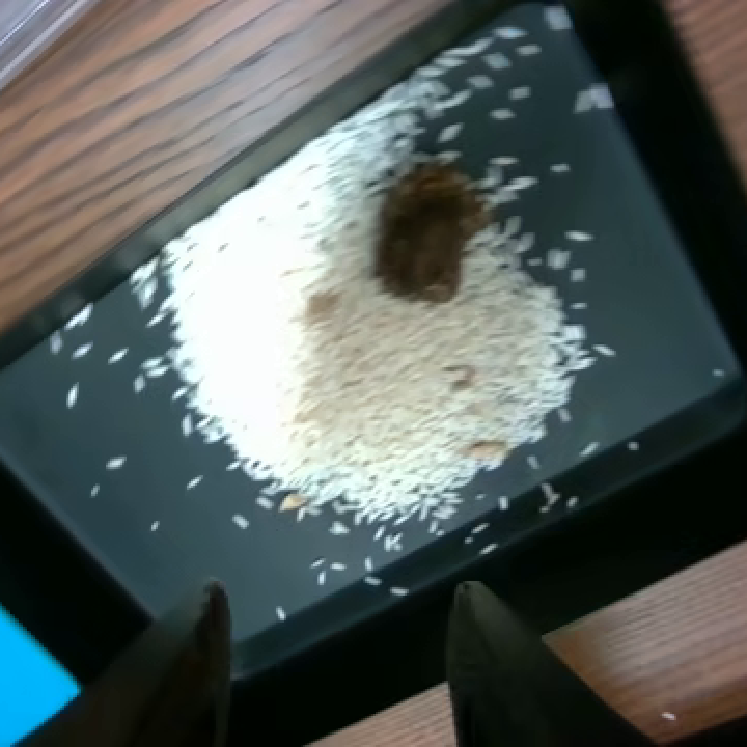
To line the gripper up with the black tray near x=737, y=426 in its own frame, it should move 14 cm to the right and 5 cm down.
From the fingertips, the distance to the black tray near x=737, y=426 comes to 21 cm.
